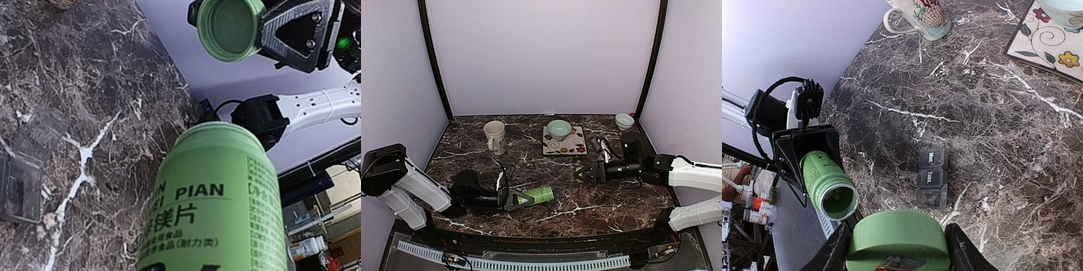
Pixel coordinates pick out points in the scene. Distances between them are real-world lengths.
the point at (x=87, y=2) ↔ the point at (x=329, y=21) distance	342 mm
the point at (x=138, y=129) ↔ the point at (x=210, y=17) distance	211 mm
the point at (x=131, y=2) ↔ the point at (x=309, y=0) distance	472 mm
further back: the point at (x=329, y=21) or the point at (x=131, y=2)	The point at (x=131, y=2)
